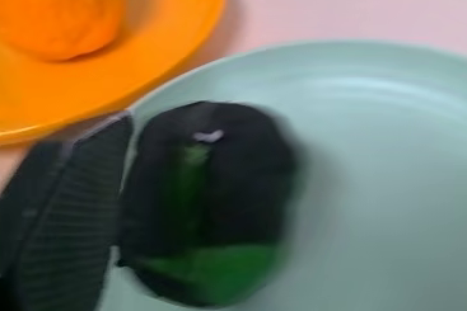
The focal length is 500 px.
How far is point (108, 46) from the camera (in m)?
0.261
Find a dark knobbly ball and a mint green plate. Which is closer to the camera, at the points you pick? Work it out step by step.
Dark knobbly ball: pixel (210, 201), depth ≈ 14.0 cm
Mint green plate: pixel (419, 163), depth ≈ 17.8 cm
Depths: 14.0 < 17.8
Answer: dark knobbly ball
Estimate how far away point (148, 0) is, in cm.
29.0
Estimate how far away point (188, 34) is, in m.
0.259
